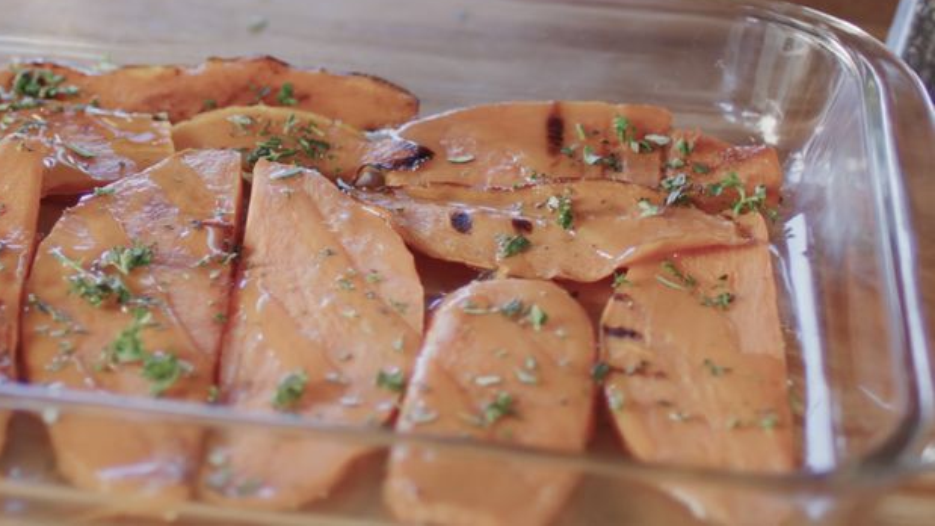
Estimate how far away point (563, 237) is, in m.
0.914
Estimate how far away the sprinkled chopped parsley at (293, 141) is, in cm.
94.4
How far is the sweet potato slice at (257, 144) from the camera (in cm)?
94.9
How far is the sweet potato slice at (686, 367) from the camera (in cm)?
87.7
